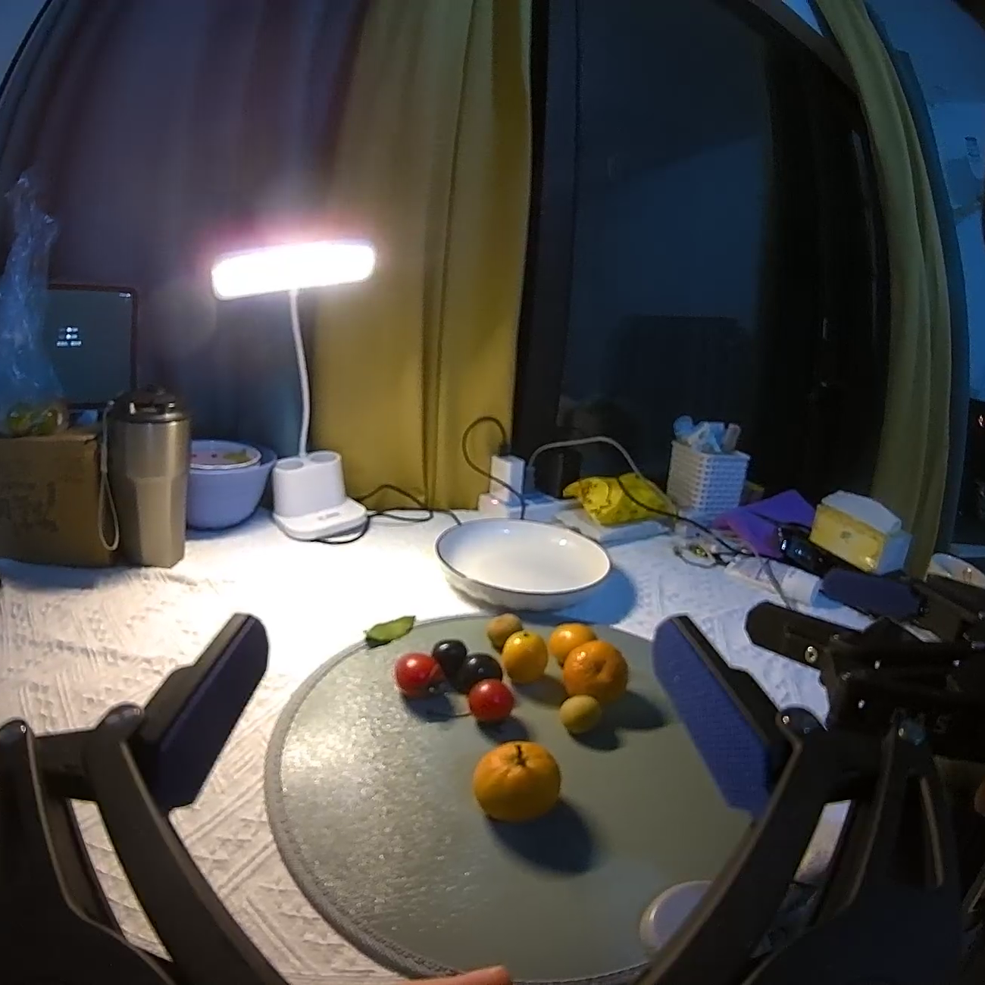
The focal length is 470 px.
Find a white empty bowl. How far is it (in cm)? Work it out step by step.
Pixel: (523, 564)
Opposite edges: (438, 558), (609, 573)
Size in pixels = √((609 − 438)² + (573 − 558)²) = 172 px
True size ≈ 17.1 cm
Distance = focal length × true size / size in pixels = 470 × 17.1 / 172 = 46.7 cm
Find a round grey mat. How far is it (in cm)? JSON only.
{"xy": [384, 848], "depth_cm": 16.8}
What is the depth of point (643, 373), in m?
0.77
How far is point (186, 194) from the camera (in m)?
0.42
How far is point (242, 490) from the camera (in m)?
0.48
